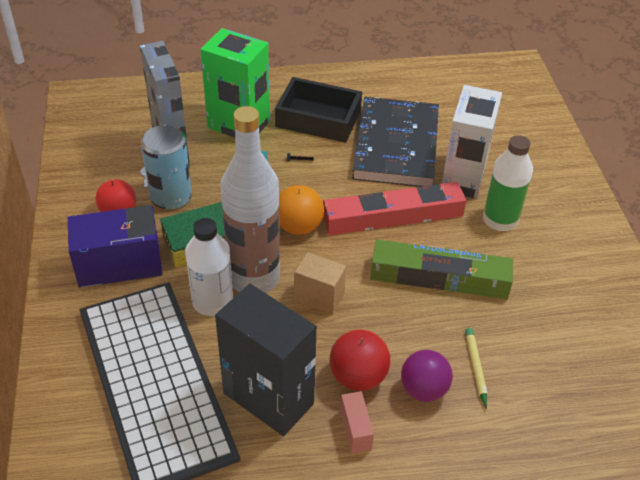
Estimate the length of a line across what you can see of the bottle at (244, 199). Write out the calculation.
Actual size: about 7.3 cm
Endpoints: (222, 200), (278, 199)
Size in pixels = sqrt((278 - 222)^2 + (200 - 199)^2) = 56 px
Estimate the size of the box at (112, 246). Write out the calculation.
Actual size: about 12.0 cm
Endpoints: (69, 252), (157, 240)
Size in pixels = sqrt((157 - 69)^2 + (252 - 240)^2) = 89 px
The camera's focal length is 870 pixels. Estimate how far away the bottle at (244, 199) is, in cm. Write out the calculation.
Depth = focal length * actual size / size in pixels = 870 * 7.3 / 56 = 113.4 cm
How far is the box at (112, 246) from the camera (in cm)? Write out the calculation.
Depth = focal length * actual size / size in pixels = 870 * 12.0 / 89 = 117.3 cm
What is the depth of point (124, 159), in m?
1.442
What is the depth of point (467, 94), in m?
1.345
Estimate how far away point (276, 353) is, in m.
0.980
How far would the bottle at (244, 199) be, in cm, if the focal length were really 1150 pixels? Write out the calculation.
Depth = focal length * actual size / size in pixels = 1150 * 7.3 / 56 = 149.9 cm
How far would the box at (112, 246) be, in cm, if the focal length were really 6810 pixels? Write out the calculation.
Depth = focal length * actual size / size in pixels = 6810 * 12.0 / 89 = 918.2 cm
